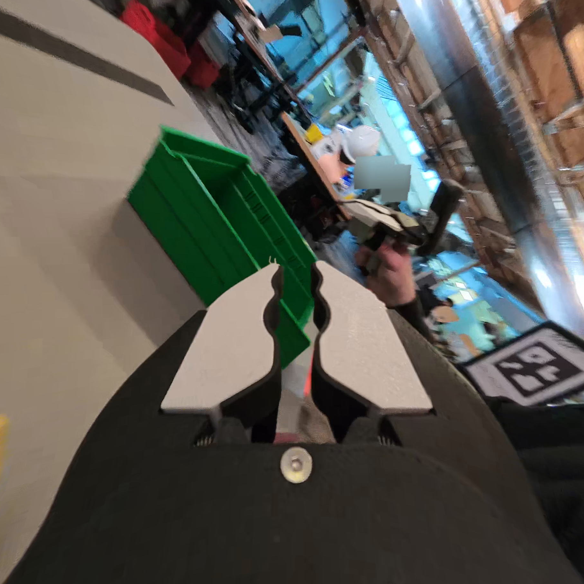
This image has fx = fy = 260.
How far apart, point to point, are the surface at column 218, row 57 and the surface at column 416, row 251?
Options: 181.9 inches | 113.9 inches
181.9 inches
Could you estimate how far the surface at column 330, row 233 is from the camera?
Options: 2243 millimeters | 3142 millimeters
2243 millimeters
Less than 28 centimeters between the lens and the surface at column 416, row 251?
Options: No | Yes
No
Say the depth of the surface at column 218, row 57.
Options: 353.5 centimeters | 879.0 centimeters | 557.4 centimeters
353.5 centimeters
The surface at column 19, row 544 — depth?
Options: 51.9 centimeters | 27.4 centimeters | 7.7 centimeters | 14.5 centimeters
14.5 centimeters
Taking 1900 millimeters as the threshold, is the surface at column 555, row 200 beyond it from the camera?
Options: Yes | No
Yes
